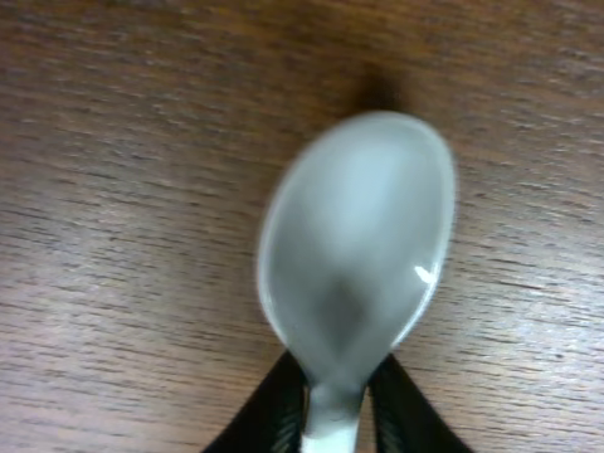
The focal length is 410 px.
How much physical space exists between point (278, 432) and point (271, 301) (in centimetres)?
2.8

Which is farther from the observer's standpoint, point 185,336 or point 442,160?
point 185,336

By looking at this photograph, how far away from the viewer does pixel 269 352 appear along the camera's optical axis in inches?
3.82

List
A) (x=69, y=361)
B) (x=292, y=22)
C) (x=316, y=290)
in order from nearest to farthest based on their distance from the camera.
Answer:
(x=292, y=22), (x=316, y=290), (x=69, y=361)

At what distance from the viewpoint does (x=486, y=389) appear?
97 mm

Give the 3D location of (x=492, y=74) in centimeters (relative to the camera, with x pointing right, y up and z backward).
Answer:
(3.0, 2.4, -6.2)

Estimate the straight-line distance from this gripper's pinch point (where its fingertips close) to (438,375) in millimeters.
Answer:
25

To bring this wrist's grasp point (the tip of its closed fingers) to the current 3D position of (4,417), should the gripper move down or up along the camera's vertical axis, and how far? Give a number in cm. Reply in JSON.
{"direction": "down", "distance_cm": 1.8}

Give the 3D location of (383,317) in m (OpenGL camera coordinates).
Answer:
(0.017, -0.019, -0.084)

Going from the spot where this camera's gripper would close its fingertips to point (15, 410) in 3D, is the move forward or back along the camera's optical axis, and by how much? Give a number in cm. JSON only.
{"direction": "forward", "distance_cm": 2.1}

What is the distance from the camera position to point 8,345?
0.340 ft

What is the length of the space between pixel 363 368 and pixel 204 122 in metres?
0.059

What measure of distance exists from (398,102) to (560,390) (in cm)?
8.3

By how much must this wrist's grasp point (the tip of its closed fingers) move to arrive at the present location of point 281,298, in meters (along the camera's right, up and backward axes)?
(-0.012, 0.019, 0.011)

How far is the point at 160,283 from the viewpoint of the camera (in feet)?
0.295

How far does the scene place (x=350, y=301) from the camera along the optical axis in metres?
0.083

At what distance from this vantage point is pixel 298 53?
6.4cm

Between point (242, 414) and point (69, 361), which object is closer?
point (242, 414)

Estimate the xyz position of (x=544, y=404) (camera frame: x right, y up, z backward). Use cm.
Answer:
(6.2, -4.5, -9.8)

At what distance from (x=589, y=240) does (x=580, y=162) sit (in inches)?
0.68

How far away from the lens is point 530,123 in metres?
0.065

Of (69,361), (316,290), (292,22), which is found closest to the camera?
(292,22)

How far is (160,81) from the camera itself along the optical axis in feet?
0.226

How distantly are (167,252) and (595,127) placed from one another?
83mm

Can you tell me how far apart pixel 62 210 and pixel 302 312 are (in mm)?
51

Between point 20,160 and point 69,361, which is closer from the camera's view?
point 20,160

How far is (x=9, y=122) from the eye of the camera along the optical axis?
0.076 m
